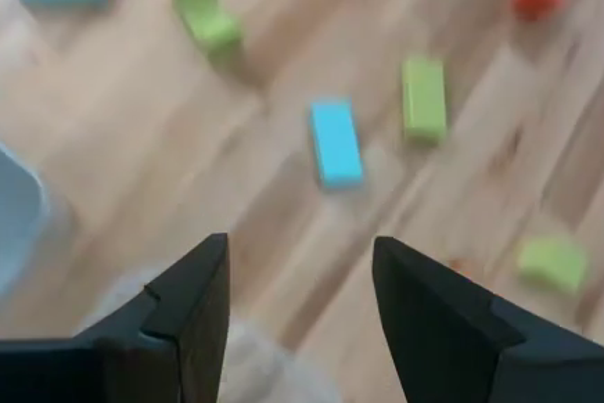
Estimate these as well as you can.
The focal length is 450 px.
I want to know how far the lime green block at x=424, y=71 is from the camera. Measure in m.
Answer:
In this image, the depth of the lime green block at x=424, y=71 is roughly 0.354 metres.
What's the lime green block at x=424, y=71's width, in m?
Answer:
In reality, the lime green block at x=424, y=71 is 0.033 metres wide.
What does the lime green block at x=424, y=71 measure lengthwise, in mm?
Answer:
The estimated length of the lime green block at x=424, y=71 is 65 millimetres.
